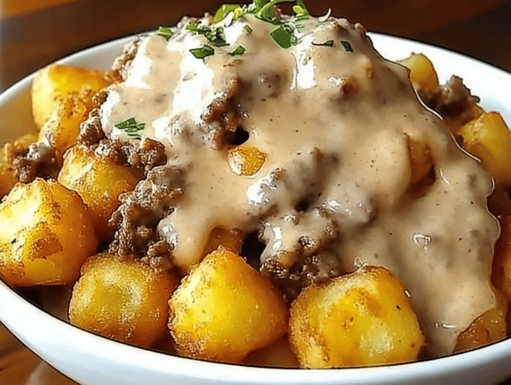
> Please compare the ground beef crumble at pixel <452, 101> and the fried potato cube at pixel <355, 321> and say which is nearer to the camera.
the fried potato cube
> For my lab report, what is the width of the fried potato cube at pixel <355, 321>?
0.033 m
> Am I right that the ground beef crumble at pixel <452, 101> is wider than 0.04 m? Reply YES or NO.
NO
